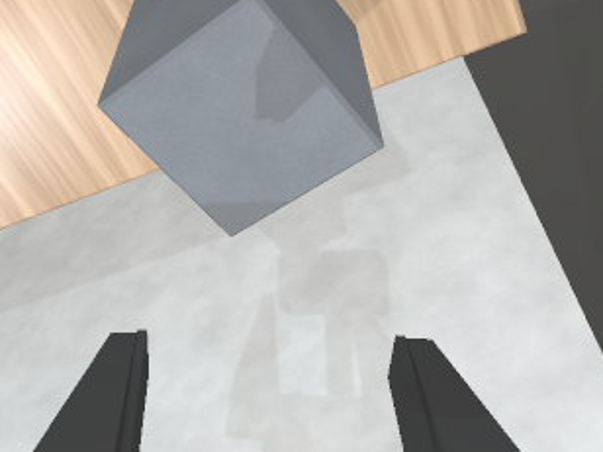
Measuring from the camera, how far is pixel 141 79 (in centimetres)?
17.0

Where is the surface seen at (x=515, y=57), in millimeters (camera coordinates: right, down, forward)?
(277, -221, 1017)

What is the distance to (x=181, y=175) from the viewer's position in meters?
0.187

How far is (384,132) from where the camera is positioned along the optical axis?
2.864 feet

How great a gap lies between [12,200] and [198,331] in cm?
48.6

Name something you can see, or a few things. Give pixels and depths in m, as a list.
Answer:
- block (243, 75): 0.170 m

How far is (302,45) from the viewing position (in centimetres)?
16.8

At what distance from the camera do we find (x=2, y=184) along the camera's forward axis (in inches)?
10.74

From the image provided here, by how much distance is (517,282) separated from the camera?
2.126ft

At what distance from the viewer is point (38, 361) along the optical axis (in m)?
0.814

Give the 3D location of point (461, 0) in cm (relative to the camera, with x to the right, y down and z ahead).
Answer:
(4.9, -6.9, 23.6)

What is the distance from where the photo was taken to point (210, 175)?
7.38 inches
